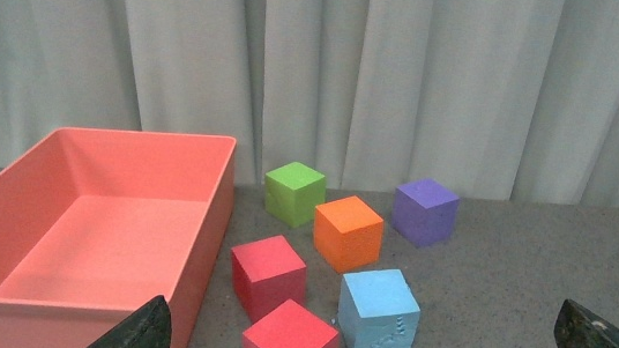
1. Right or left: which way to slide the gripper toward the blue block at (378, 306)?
right
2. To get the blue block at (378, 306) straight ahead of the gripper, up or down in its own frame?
down
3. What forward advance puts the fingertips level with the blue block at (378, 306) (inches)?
9.9
